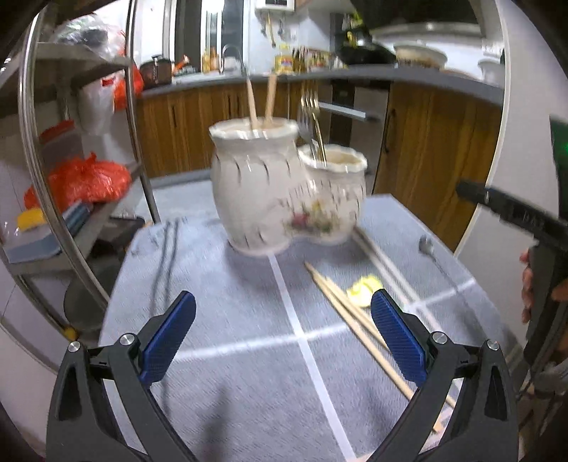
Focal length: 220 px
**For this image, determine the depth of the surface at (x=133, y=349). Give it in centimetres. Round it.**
6 cm

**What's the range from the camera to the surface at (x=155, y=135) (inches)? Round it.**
51 in

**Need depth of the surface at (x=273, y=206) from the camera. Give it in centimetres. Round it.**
19 cm

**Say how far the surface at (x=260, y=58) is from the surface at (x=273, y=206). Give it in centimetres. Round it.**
213 cm

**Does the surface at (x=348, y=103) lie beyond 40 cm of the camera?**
yes

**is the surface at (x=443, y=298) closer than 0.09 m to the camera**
no

